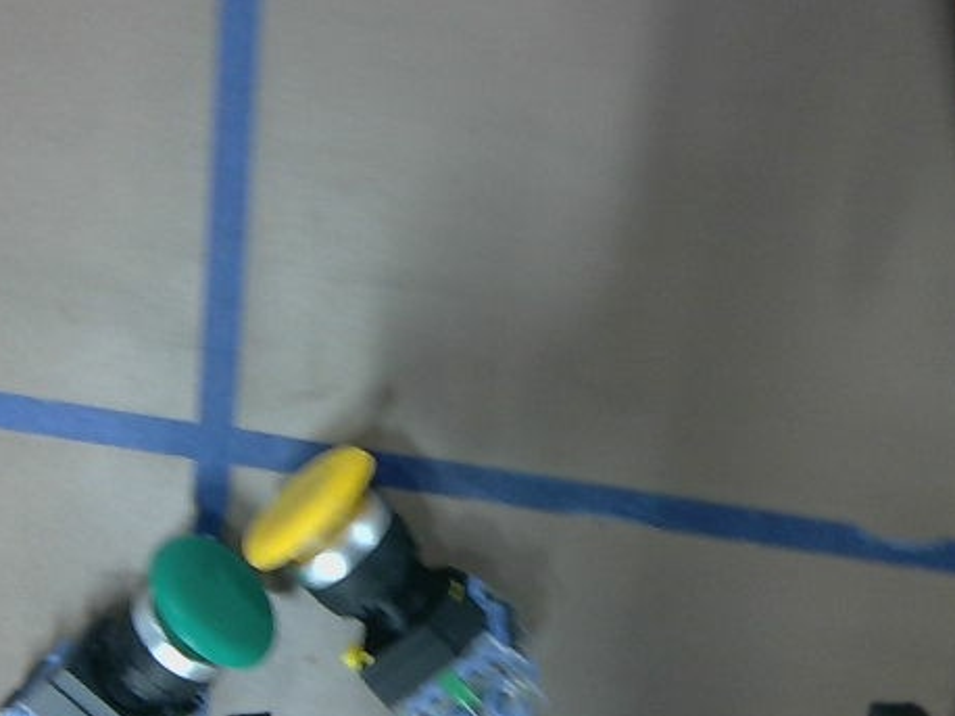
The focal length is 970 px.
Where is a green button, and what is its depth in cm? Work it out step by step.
Position in the image: (211, 600)
Edge pixels: (155, 559), (270, 646)
Apparent span = sqrt((270 - 155)^2 + (646 - 559)^2) = 144 px
Actual span ≈ 3.6 cm
Depth = focal length * actual span / apparent span = 970 * 3.6 / 144 = 24.2 cm
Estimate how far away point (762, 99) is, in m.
0.241
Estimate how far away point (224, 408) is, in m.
0.256
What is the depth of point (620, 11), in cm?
23.5
